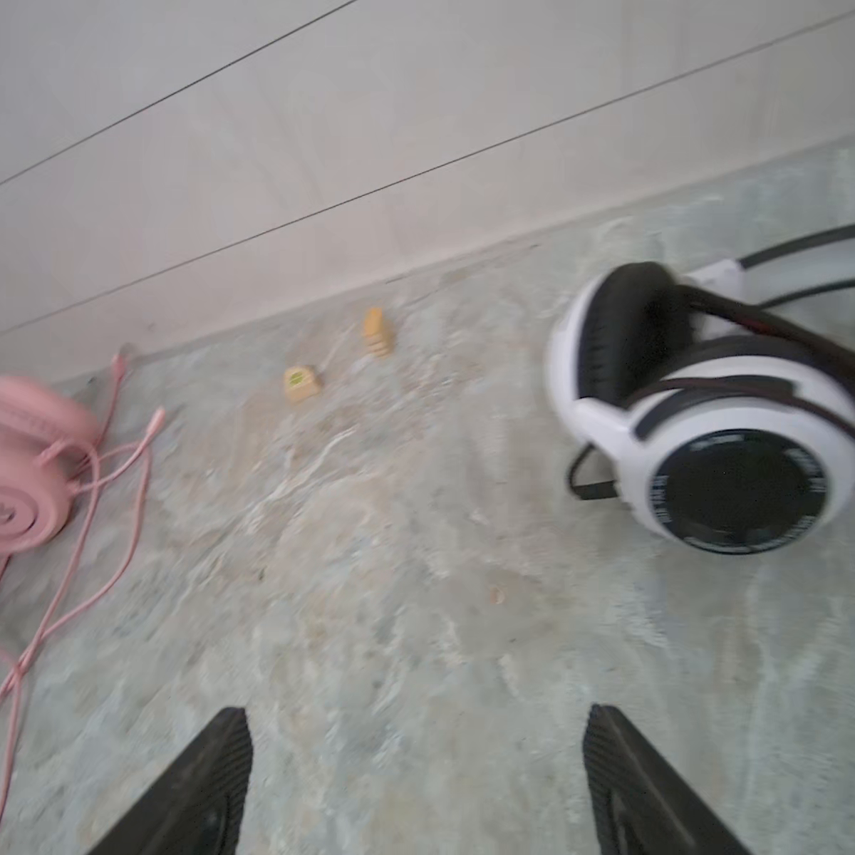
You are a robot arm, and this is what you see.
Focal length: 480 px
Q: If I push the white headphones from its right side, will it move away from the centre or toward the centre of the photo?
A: toward the centre
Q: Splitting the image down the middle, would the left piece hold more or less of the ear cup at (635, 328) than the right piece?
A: less
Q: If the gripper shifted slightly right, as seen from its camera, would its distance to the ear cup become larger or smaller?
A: smaller
